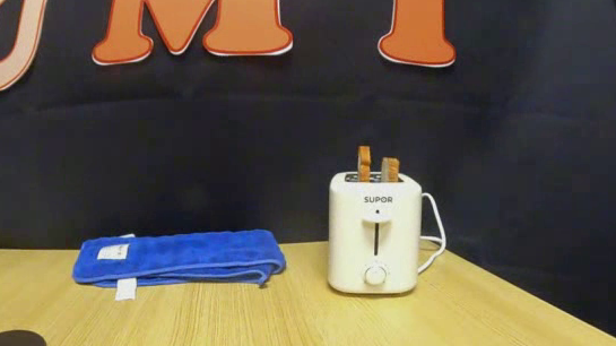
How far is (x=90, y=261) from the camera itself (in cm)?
55.4

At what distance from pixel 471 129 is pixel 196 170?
1.883 feet

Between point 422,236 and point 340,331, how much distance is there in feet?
1.413

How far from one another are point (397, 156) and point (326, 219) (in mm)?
206

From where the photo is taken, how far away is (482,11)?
66.5cm

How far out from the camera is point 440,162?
0.724 m

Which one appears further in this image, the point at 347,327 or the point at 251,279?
the point at 251,279

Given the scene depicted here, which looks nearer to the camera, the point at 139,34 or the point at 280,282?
the point at 280,282

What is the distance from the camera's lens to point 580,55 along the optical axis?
0.609m

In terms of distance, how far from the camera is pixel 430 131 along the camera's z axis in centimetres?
71.1

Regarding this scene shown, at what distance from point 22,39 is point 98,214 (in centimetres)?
49.3

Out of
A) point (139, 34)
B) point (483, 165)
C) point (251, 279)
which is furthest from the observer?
point (483, 165)

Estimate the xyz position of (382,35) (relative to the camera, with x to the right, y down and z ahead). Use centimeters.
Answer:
(14.7, -31.3, 66.7)

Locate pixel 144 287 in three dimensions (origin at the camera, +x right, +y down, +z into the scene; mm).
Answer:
(-259, 199, 503)

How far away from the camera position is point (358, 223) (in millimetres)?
470

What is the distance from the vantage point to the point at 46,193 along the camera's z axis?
0.634 m

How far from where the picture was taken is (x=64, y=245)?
25.96 inches

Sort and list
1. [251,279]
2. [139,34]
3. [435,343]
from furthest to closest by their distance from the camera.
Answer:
[139,34]
[251,279]
[435,343]

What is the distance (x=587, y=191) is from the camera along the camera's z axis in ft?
2.021

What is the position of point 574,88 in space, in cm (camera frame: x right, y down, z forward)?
(58.3, -23.0, 62.3)

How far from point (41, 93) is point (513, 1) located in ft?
3.494

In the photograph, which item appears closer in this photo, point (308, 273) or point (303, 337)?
point (303, 337)

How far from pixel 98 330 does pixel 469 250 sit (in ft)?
2.430
